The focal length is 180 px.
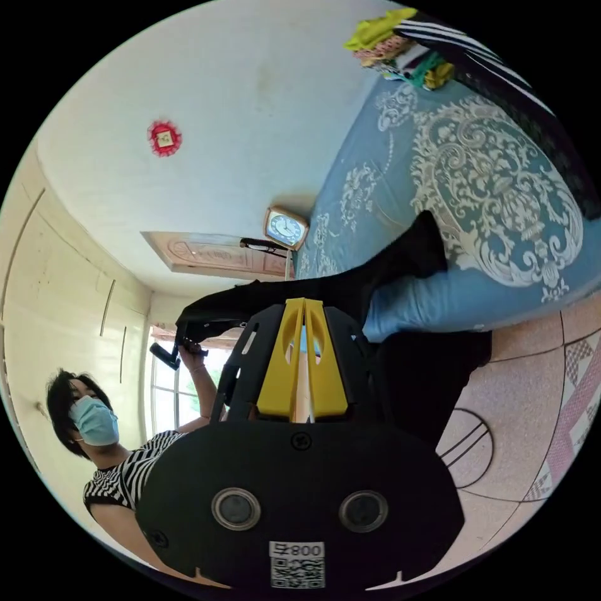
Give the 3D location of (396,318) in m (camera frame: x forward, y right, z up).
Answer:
(0.317, 0.188, -0.035)

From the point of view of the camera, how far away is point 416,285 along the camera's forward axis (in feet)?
0.896

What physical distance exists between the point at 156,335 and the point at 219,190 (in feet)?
11.056

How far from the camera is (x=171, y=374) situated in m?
2.993

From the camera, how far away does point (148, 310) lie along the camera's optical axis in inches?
117.90

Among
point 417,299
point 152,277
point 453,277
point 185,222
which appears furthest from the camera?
point 152,277

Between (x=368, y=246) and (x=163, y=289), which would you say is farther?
(x=163, y=289)

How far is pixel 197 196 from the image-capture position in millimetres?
1043

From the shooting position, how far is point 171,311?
10.119 feet

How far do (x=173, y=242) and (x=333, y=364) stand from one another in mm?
2305

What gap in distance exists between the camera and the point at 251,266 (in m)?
2.233

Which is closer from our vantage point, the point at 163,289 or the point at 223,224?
the point at 223,224

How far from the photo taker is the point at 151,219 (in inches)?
47.74

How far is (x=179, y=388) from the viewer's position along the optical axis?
295.3 centimetres

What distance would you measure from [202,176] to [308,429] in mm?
1353

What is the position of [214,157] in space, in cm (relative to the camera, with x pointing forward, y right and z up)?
(76.1, -50.0, 83.2)

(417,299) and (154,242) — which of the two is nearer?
(417,299)

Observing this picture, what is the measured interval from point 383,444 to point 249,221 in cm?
151.5

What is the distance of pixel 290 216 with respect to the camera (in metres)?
1.156

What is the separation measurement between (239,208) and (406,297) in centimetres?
129.6

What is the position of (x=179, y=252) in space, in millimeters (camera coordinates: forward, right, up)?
(1907, -1536, 616)

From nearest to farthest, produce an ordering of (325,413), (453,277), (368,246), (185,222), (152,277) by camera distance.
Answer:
(325,413), (453,277), (368,246), (185,222), (152,277)

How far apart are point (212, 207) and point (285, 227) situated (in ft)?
1.966
